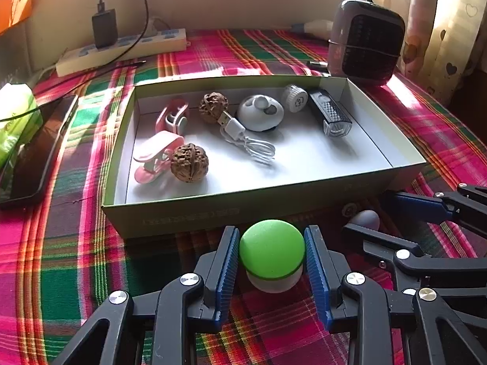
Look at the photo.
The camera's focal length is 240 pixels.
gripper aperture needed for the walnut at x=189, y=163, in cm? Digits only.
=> 2.6
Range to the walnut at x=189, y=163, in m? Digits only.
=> 0.157
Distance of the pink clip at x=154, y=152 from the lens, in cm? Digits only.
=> 15.5
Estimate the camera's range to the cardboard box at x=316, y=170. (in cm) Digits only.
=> 20.1
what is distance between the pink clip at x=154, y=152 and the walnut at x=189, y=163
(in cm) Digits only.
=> 2.7
